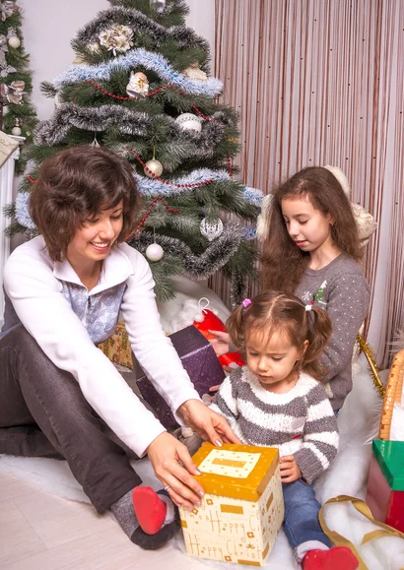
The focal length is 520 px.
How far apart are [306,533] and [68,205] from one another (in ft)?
2.76

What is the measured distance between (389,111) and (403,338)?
91 cm

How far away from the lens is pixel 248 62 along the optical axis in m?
2.61

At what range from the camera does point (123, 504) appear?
109 cm

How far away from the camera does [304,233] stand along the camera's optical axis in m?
1.52

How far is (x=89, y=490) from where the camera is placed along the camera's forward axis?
3.61 feet

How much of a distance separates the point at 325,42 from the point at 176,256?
1.16m

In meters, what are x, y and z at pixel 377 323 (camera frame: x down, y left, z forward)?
(0.17, -0.78, 2.32)

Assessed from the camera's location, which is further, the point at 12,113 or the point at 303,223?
the point at 12,113

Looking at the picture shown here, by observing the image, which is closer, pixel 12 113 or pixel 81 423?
pixel 81 423

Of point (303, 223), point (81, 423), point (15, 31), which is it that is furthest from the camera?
point (15, 31)

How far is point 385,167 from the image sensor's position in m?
2.16

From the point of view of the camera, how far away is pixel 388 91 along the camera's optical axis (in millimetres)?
2094

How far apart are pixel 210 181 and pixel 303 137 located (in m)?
0.62

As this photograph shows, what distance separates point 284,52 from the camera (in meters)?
2.43

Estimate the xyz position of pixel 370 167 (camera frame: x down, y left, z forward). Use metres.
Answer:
(-0.49, -0.70, 2.17)

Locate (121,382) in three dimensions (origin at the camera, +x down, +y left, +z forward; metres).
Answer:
(0.20, 0.16, 1.05)

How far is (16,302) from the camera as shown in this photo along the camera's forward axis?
117 cm

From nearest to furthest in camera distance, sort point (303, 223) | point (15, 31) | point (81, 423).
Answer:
point (81, 423), point (303, 223), point (15, 31)

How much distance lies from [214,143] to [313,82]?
0.63 m

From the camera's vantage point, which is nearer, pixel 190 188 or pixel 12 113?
pixel 190 188

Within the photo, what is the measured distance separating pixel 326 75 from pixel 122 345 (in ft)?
4.76

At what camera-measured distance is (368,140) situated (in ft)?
7.10
